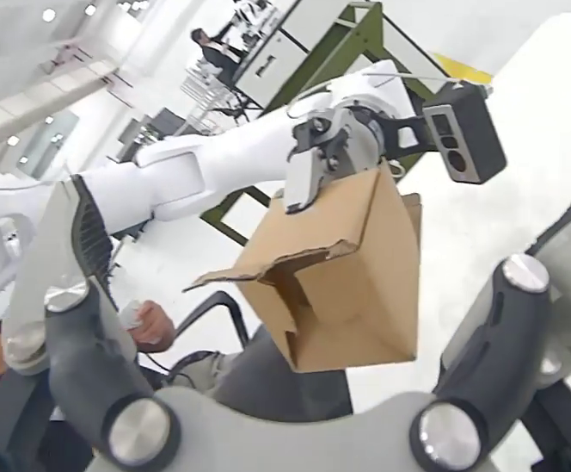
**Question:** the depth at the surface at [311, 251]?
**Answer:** ~21.6 centimeters

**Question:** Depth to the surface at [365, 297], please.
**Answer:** ~22.3 centimeters

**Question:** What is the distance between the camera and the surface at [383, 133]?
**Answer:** ~35.8 centimeters

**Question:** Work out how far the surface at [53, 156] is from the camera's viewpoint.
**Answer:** ~576.8 centimeters

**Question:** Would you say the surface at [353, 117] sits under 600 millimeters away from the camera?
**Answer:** yep

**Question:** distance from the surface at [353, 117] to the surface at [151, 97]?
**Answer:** ~623.5 centimeters

